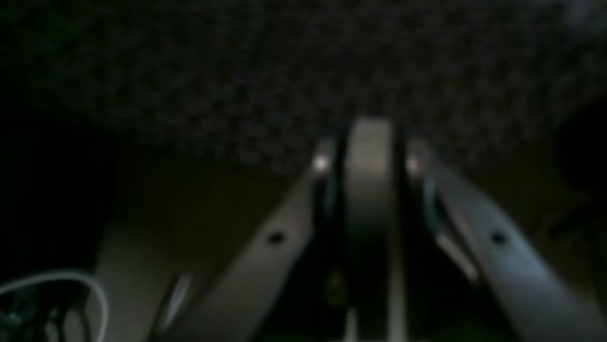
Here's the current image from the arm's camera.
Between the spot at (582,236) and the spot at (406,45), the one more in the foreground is the spot at (406,45).
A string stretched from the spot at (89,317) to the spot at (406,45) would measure 0.59 meters.
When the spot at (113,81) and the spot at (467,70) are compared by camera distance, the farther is the spot at (113,81).
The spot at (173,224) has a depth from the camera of 0.81 meters.
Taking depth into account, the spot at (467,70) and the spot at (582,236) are 0.70 meters apart.
